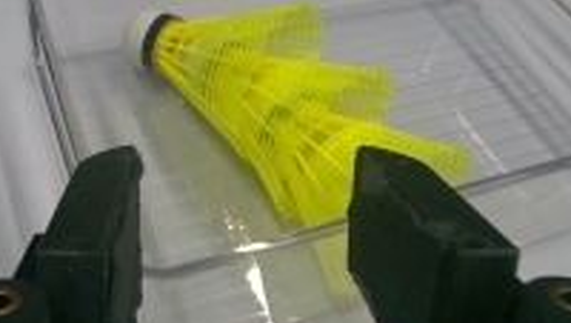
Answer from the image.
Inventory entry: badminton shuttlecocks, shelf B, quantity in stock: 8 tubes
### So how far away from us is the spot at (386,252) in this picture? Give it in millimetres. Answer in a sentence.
I'd estimate 88mm.

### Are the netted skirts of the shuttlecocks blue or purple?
Neither, they are yellow.

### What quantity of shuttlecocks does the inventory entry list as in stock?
8 tubes

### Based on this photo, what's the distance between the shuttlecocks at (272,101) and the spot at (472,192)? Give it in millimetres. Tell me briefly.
Approximately 79mm.

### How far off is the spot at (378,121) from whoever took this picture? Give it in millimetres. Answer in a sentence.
I'd say 226mm.

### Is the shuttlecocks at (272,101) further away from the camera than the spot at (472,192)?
Yes.

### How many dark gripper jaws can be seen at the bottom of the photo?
Two

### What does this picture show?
A nested stack of bright yellow shuttlecocks lies in a clear plastic tray, with the dark jaws of a gripper in the foreground.

